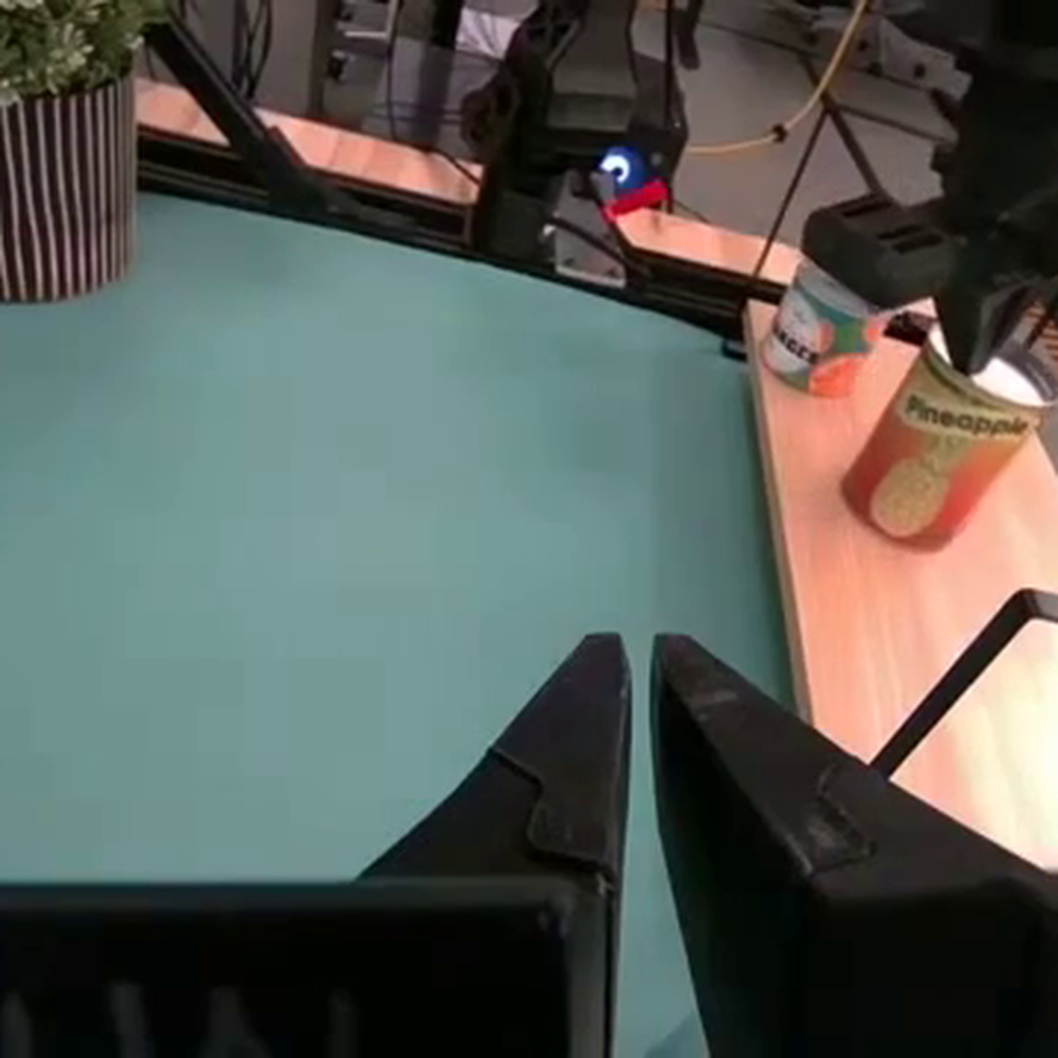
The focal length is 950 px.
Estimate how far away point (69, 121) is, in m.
0.460
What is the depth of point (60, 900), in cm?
3.5
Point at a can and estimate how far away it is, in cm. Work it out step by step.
Position in the image: (962, 421)
Edges: (892, 535), (1002, 351)
Size in pixels = √((1002 − 892)² + (535 − 351)²) = 214 px
Physical size ≈ 10.5 cm
Depth = focal length × physical size ÷ size in pixels = 950 × 10.5 ÷ 214 = 46.6 cm
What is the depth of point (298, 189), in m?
0.628
